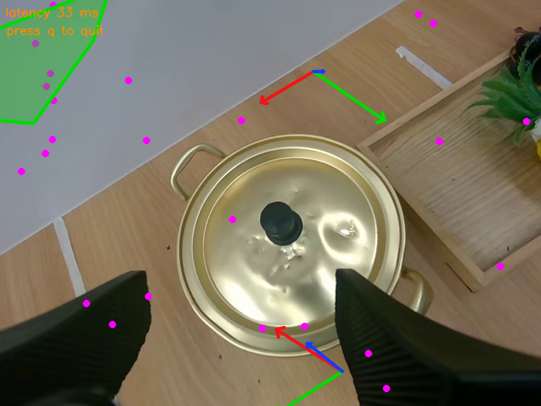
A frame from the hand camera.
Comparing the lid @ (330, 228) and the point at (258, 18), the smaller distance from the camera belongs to the lid @ (330, 228).
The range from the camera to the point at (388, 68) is 0.38 meters.
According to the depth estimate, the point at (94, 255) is 0.36 meters from the camera.
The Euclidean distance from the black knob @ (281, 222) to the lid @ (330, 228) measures 0.04 meters.
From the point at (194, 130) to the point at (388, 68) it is 0.24 meters.
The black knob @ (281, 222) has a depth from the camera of 0.22 meters.
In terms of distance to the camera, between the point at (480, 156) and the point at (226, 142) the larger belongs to the point at (226, 142).
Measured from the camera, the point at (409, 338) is 0.07 meters away.
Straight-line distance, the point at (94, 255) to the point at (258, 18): 0.30 meters.
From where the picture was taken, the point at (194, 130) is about 0.40 meters away.
